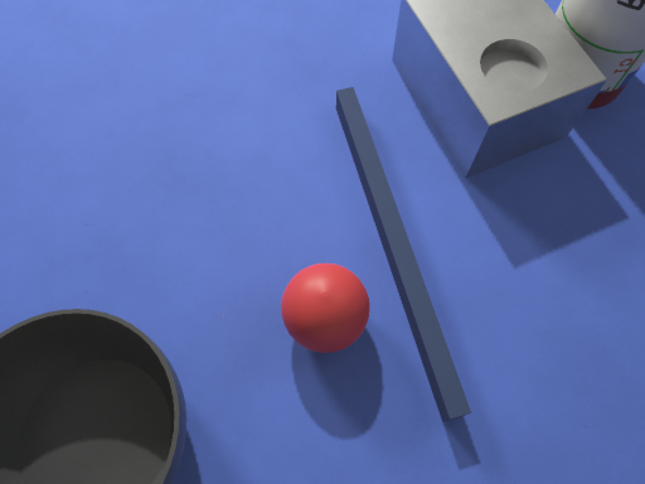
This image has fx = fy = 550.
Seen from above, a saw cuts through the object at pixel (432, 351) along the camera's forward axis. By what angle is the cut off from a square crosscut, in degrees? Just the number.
75
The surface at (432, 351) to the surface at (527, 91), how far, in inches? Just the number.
5.1
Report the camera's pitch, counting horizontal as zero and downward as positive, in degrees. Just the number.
67
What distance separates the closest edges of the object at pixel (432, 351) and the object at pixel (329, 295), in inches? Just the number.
0.7
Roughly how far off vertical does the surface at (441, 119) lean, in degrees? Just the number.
0
